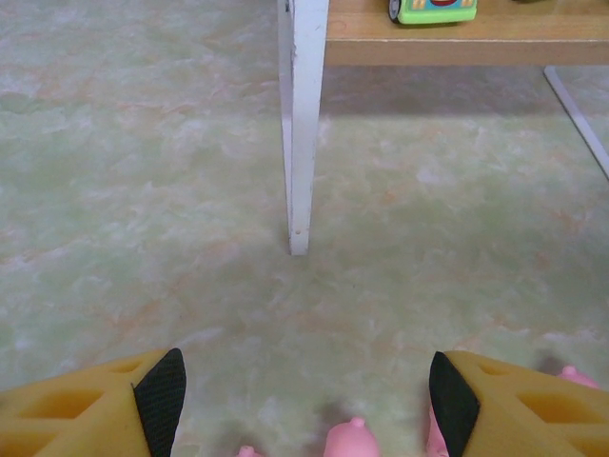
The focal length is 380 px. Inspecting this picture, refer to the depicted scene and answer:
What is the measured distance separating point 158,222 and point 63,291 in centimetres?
7.7

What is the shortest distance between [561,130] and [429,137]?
13.4 centimetres

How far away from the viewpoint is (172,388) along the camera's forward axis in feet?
0.288

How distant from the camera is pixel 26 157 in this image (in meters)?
0.303

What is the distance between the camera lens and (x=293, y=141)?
6.87 inches

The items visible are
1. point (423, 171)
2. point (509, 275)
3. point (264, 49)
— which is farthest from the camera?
point (264, 49)

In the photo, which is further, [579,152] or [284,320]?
[579,152]

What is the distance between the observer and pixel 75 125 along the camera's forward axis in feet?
1.063

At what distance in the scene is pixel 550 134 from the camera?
35.2cm

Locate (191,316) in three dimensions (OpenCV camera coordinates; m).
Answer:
(-0.074, 0.058, 0.244)

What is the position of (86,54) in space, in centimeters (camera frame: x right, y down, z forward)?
(-22.1, -17.5, 37.4)

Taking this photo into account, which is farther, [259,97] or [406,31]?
[259,97]

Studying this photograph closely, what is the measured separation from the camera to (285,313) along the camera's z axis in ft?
0.814

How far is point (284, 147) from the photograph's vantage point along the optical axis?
322 millimetres

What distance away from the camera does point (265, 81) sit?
0.368m

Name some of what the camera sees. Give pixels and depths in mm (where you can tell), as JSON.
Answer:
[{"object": "green block", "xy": [432, 9]}, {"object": "white shelf leg", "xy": [300, 133], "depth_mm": 171}]

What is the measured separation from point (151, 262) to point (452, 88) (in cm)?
32.9

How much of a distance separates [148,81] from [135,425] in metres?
0.359
